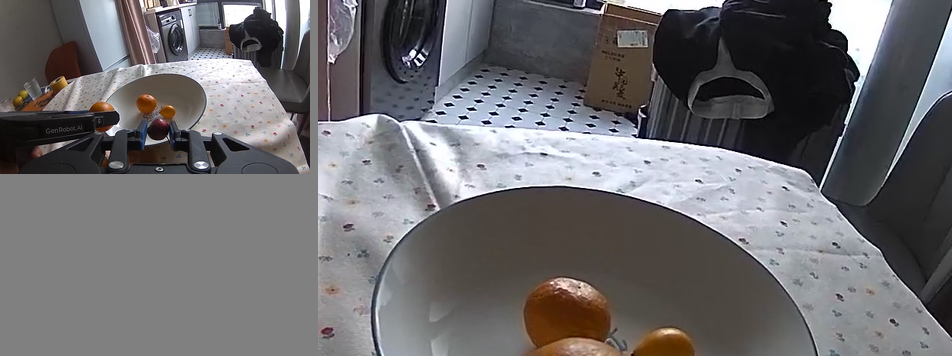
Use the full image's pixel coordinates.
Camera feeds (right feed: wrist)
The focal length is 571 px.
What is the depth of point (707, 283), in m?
0.31
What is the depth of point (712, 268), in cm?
31.1
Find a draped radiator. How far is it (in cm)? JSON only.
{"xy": [750, 74], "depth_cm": 108.9}
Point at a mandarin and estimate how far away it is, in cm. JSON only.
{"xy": [566, 312], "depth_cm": 25.0}
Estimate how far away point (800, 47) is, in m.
1.05
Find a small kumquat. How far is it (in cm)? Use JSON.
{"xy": [664, 351], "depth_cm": 25.9}
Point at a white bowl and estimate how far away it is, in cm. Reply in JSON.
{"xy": [452, 265], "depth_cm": 27.7}
